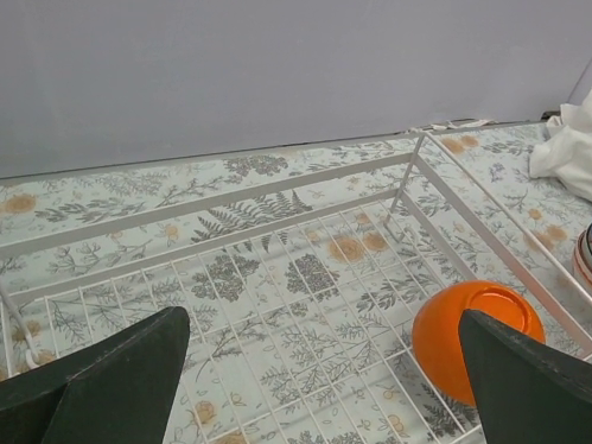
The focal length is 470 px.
Prompt: How far should the end effector advance along its axis to be level with the dish rack @ (314, 295)? [cm]
Response: 20.2 centimetres.

Prompt: In which direction and by how much should the end effector translate sideways to align with the dish rack @ (314, 295)? [cm]
Response: 1.3 centimetres left.

